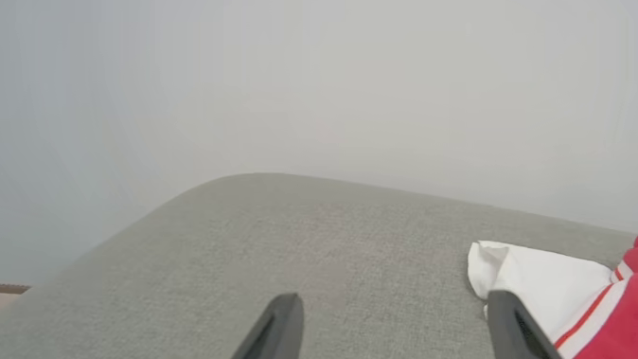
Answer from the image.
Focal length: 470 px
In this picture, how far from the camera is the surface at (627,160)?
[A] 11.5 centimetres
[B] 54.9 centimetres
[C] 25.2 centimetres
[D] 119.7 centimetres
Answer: [B] 54.9 centimetres
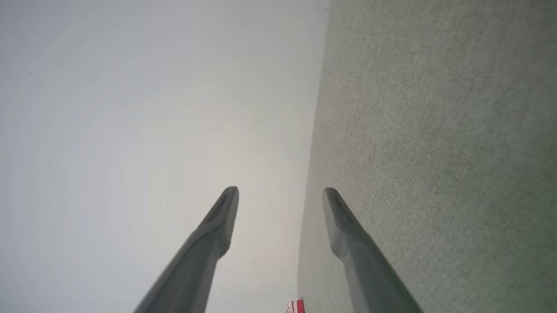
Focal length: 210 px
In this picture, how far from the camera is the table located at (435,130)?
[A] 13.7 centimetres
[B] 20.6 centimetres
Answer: [A] 13.7 centimetres
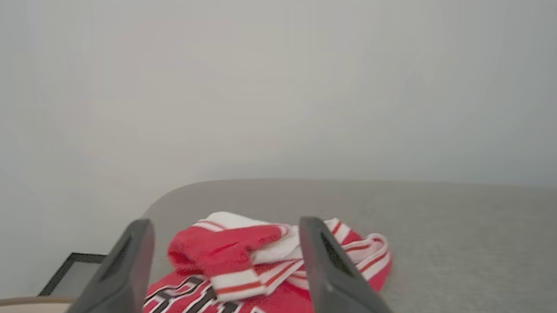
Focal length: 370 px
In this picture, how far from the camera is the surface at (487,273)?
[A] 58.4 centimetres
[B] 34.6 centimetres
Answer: [B] 34.6 centimetres
